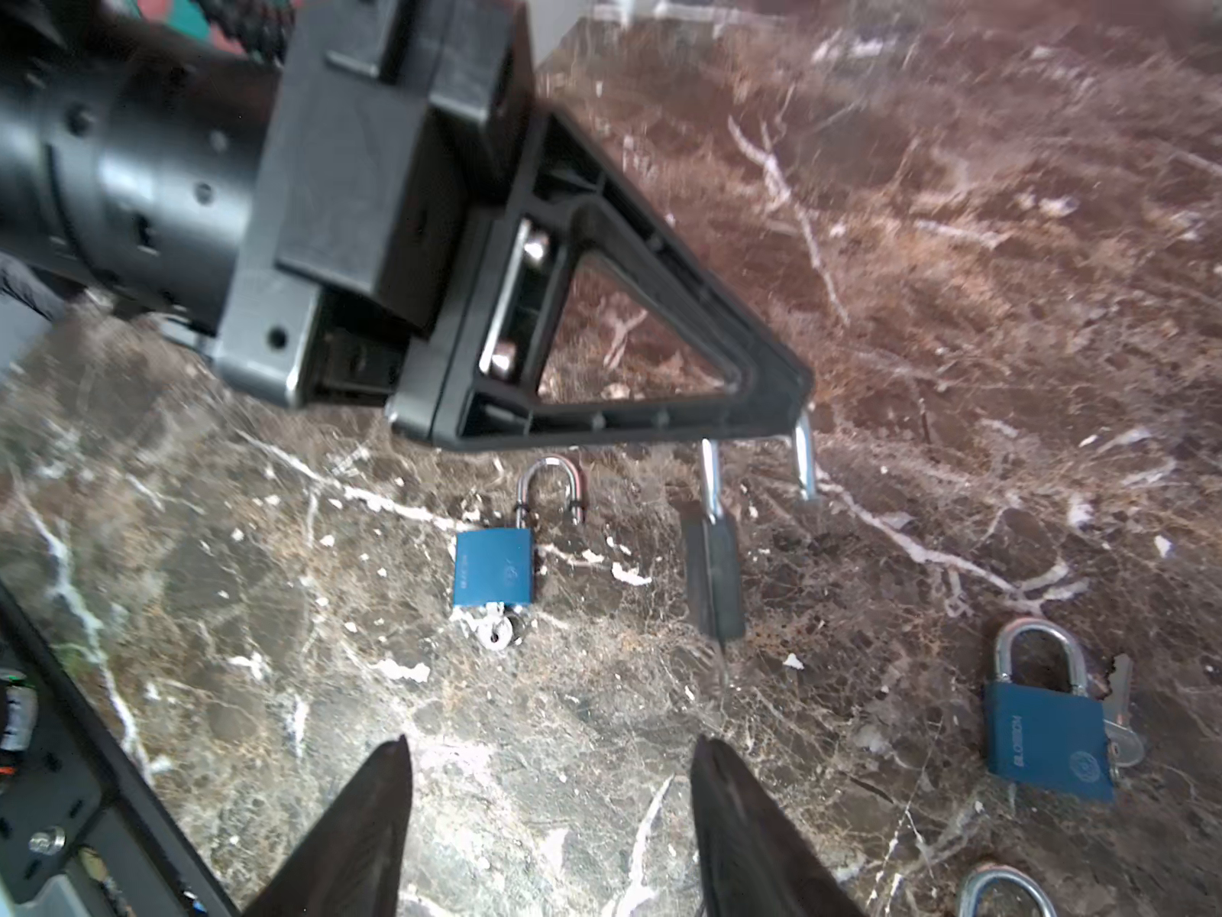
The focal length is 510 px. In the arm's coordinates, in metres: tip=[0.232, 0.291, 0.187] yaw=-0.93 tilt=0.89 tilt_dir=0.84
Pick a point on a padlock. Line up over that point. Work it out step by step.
Padlock: at (1044, 727)
Going straight down, the gripper lands at: (629, 727)
Error right in the picture ~ 0.166 m
Error up in the picture ~ 0.001 m
Picture right, in the arm's axes = (cos(yaw), sin(yaw)) = (cos(-0.93), sin(-0.93)) = (0.598, -0.802)
Picture up, in the arm's axes = (-sin(yaw), cos(yaw)) = (0.802, 0.598)
Move = error right * picture right + error up * picture up = 0.166 * (0.598, -0.802) + 0.001 * (0.802, 0.598) = (0.100, -0.133) m
Target = tip + move = (0.232, 0.291) + (0.100, -0.133) = (0.332, 0.158) m
Distance to move = sqrt(0.100**2 + (-0.133)**2) = 0.166 m
Lined up before the move (within 0.02 m)? 0.166 >= 0.02, so no
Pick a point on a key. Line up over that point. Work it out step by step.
Key: at (1126, 740)
Going straight down, the gripper lands at: (629, 727)
Error right in the picture ~ 0.199 m
Error up in the picture ~ -0.004 m
Picture right, in the arm's axes = (cos(yaw), sin(yaw)) = (cos(-0.93), sin(-0.93)) = (0.598, -0.802)
Picture up, in the arm's axes = (-sin(yaw), cos(yaw)) = (0.802, 0.598)
Move = error right * picture right + error up * picture up = 0.199 * (0.598, -0.802) + (-0.004) * (0.802, 0.598) = (0.116, -0.162) m
Target = tip + move = (0.232, 0.291) + (0.116, -0.162) = (0.348, 0.129) m
Distance to move = sqrt(0.116**2 + (-0.162)**2) = 0.199 m
Lined up before the move (within 0.02 m)? 0.199 >= 0.02, so no
